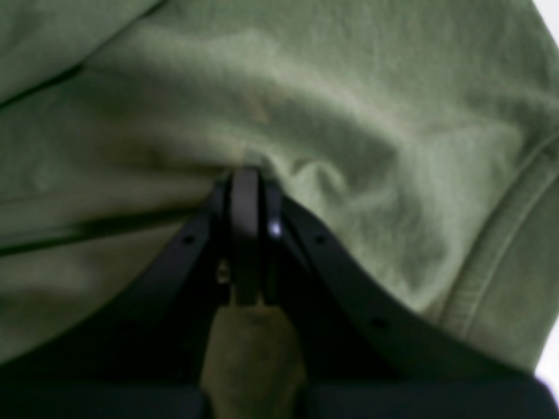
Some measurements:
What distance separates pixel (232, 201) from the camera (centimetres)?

9.6 centimeters

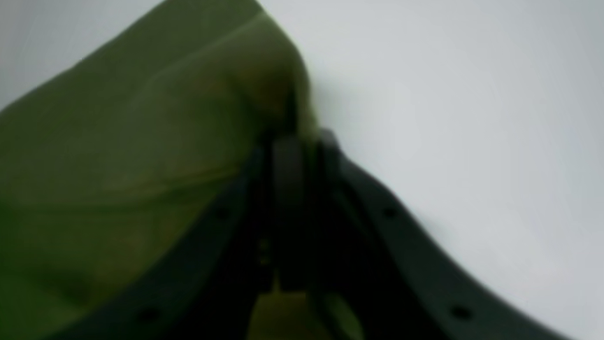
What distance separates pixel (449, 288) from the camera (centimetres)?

6.2 centimeters

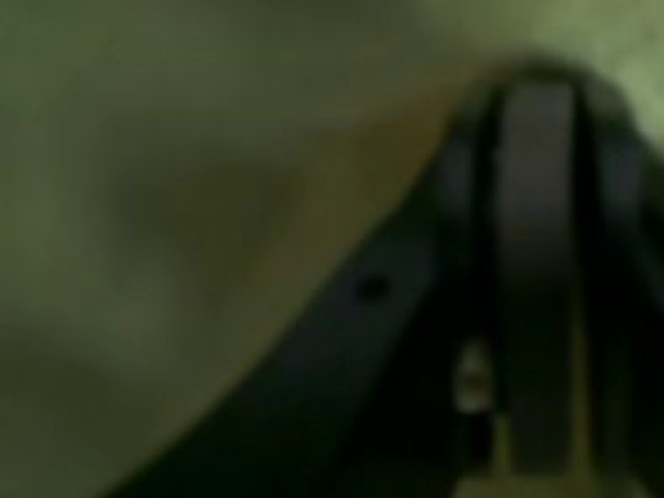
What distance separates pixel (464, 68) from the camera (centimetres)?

12.0 centimeters

